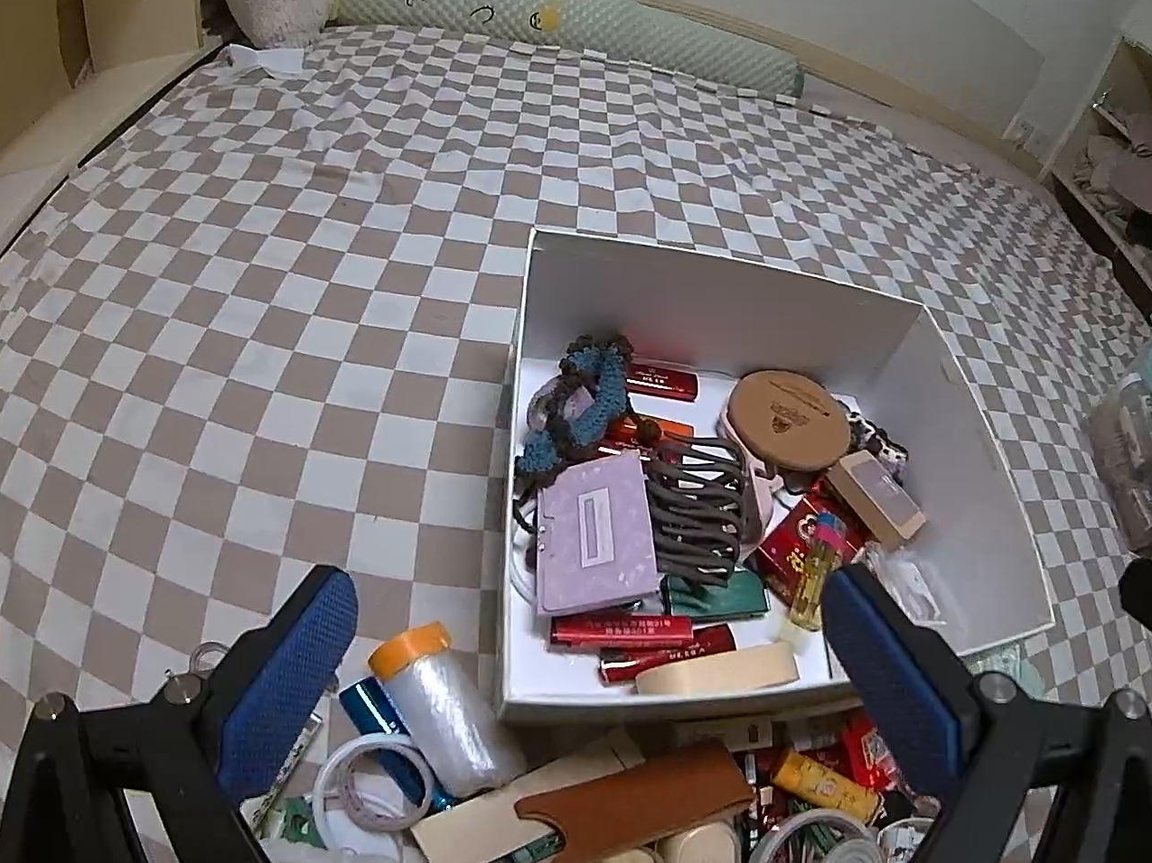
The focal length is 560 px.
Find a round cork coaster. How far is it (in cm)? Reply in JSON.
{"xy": [788, 417], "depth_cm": 38.9}
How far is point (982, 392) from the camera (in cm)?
51.0
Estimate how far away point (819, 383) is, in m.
0.441
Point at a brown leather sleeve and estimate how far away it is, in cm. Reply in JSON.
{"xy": [697, 784], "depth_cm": 21.6}
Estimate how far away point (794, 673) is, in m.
0.262
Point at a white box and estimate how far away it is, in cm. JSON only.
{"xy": [723, 320], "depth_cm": 38.5}
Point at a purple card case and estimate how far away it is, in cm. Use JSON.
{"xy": [597, 543], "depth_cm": 29.4}
